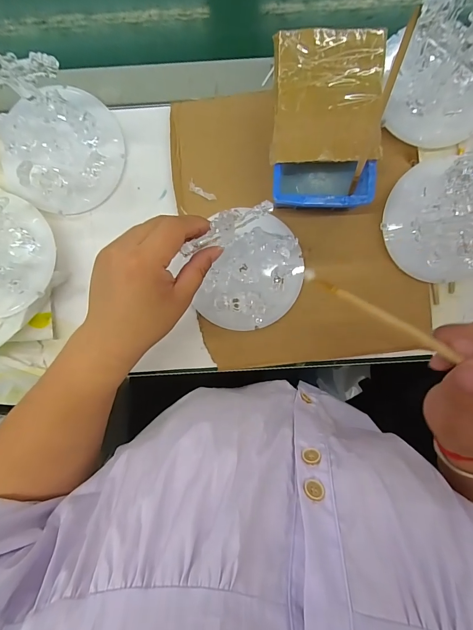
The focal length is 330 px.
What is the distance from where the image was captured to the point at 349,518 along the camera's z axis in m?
0.202

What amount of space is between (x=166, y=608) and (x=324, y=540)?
90mm

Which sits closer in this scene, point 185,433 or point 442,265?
point 185,433

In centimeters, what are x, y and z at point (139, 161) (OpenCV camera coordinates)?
(-10.6, -16.8, 36.5)

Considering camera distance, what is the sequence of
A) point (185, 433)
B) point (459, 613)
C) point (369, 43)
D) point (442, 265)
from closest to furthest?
point (459, 613) → point (185, 433) → point (369, 43) → point (442, 265)

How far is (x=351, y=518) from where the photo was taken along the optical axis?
202 millimetres

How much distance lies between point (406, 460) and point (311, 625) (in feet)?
0.417

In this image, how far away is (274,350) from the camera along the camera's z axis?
0.398 meters

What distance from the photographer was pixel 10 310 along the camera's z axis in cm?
34.5

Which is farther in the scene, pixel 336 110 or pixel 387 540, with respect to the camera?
pixel 336 110

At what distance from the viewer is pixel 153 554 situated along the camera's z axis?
178 millimetres

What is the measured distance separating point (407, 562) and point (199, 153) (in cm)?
38.6

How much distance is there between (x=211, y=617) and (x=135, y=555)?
0.049m

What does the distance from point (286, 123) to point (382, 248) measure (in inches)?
6.46

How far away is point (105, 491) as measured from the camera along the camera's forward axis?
23.4 centimetres

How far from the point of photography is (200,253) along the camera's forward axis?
0.880ft

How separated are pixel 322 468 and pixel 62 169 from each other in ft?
1.241

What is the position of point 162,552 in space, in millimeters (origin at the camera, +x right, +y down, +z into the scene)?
(-40, 127, 179)

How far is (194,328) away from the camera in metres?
0.378

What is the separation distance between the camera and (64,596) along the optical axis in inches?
6.60

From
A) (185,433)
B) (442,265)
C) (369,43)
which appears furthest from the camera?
(442,265)

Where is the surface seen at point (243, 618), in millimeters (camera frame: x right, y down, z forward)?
(3, 145, 160)
